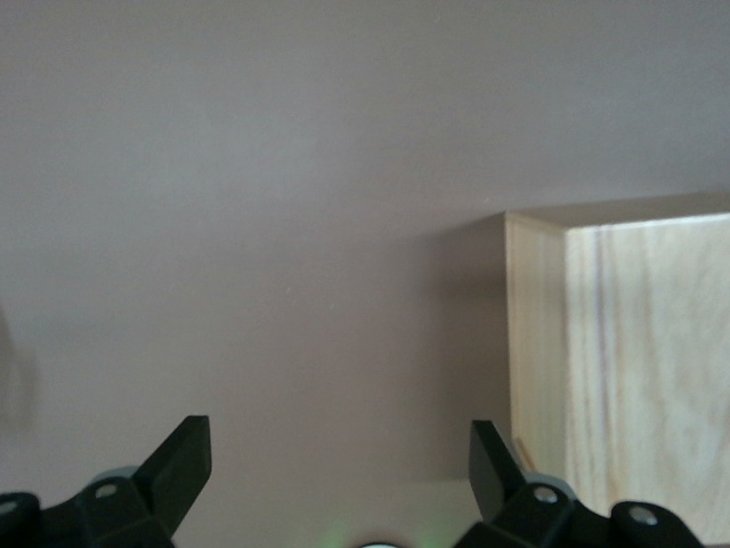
What's nearer the camera in this picture, the point at (292, 437) or the point at (610, 301)? -> The point at (610, 301).
What's nearer the camera in this picture, the point at (637, 441) or the point at (187, 257)? -> The point at (637, 441).
What's nearer the camera in this picture, the point at (605, 29) or the point at (6, 340)? -> The point at (605, 29).
